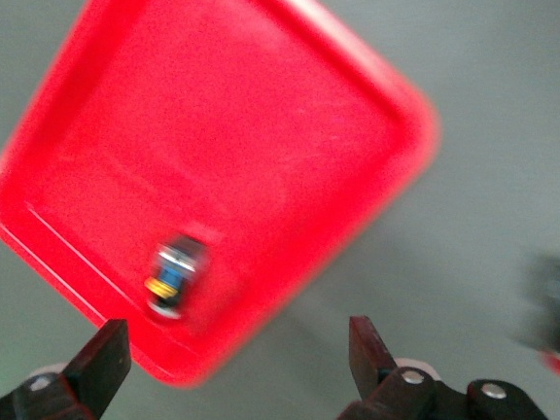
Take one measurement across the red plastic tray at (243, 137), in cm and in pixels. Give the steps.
Real size ≈ 33.0 cm
Edge pixels: (61, 294), (322, 5)
Size in pixels = sqrt((322 - 61)^2 + (294 - 5)^2) = 389 px
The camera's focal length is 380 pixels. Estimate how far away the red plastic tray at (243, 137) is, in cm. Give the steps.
Distance = focal length * real size / size in pixels = 380 * 33.0 / 389 = 32.2 cm
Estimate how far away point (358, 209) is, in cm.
28.5
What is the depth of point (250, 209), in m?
0.320
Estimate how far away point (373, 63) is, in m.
0.267
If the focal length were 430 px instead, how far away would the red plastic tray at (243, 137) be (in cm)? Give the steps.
Distance = focal length * real size / size in pixels = 430 * 33.0 / 389 = 36.5 cm
